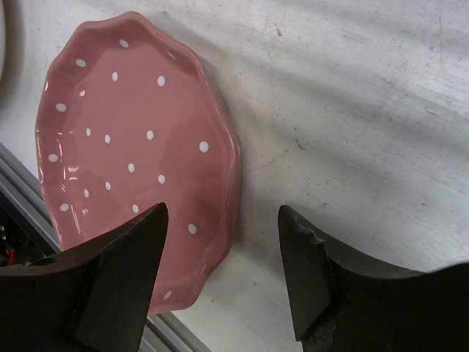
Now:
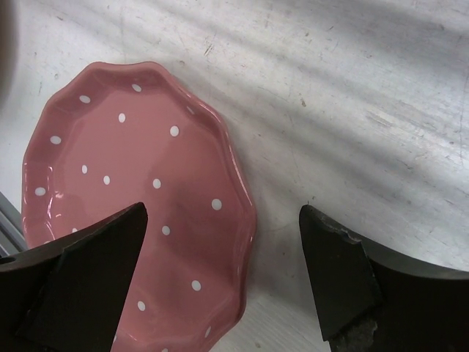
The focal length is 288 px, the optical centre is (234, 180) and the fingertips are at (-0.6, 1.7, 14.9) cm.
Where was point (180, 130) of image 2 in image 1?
[166, 79]
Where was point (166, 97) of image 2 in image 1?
[150, 46]
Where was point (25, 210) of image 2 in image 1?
[41, 175]
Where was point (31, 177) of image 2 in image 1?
[44, 143]
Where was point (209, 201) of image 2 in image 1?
[198, 145]
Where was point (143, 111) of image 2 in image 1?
[132, 66]
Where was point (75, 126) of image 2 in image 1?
[76, 91]
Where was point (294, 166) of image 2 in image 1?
[275, 100]
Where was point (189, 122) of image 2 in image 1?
[173, 69]
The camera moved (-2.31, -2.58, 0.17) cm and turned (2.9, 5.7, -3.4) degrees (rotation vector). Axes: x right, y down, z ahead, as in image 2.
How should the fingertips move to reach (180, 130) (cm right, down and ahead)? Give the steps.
In image 1: (166, 79)
Lens distortion: small
With the camera's turn undone = (166, 79) rotated by (-2.9, -5.7, 3.4) degrees = (142, 88)
Disparity in y = 88 - 130 = -42 px
Pixels from centre = 88 - 180 = -92 px
Depth = (focal length * move down - pixels from centre * move ahead) / disparity = (288 * (-2.58) - (-92) * 0.17) / (-42) = (-743.04 - (-15.64)) / (-42) = -727.4 / (-42) = 17.3 cm
Right of the camera = (x - centre x) * depth / focal length = (180 - 234) * 17.3 / 288 = -3.2 cm
Down from the camera = (y - centre y) * depth / focal length = (130 - 180) * 17.3 / 288 = -3.0 cm
From the fingertips = (right, down, depth) - fingertips = (-3.2, -3.0, 17.3) - (-0.6, 1.7, 14.9) = (-2.6, -4.7, 2.4) cm
Between the fingers? no
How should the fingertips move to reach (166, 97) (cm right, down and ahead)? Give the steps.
In image 1: (150, 46)
Lens distortion: small
With the camera's turn undone = (150, 46) rotated by (-2.9, -5.7, 3.4) degrees = (128, 54)
Disparity in y = 54 - 97 = -43 px
Pixels from centre = 54 - 180 = -126 px
Depth = (focal length * move down - pixels from centre * move ahead) / disparity = (288 * (-2.58) - (-126) * 0.17) / (-43) = (-743.04 - (-21.42)) / (-43) = -721.62 / (-43) = 16.8 cm
Right of the camera = (x - centre x) * depth / focal length = (166 - 234) * 16.8 / 288 = -4.0 cm
Down from the camera = (y - centre y) * depth / focal length = (97 - 180) * 16.8 / 288 = -4.8 cm
From the fingertips = (right, down, depth) - fingertips = (-4.0, -4.8, 16.8) - (-0.6, 1.7, 14.9) = (-3.4, -6.5, 1.9) cm
Between the fingers? no
